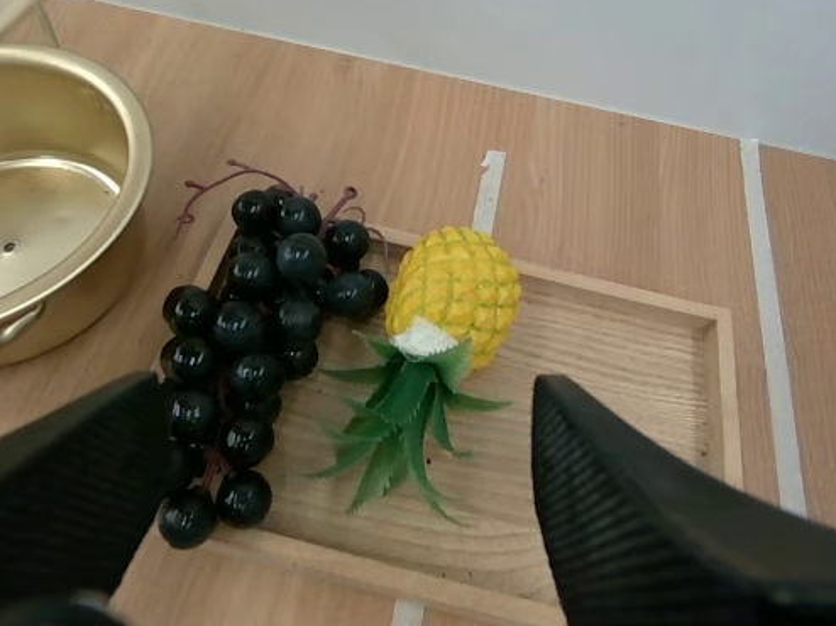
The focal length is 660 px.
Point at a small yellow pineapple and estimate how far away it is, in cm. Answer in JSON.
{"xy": [454, 293], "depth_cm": 27.1}
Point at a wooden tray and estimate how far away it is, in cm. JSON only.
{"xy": [623, 356], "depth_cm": 32.5}
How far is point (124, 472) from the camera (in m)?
0.102
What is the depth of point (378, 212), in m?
0.374
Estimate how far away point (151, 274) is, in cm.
33.8
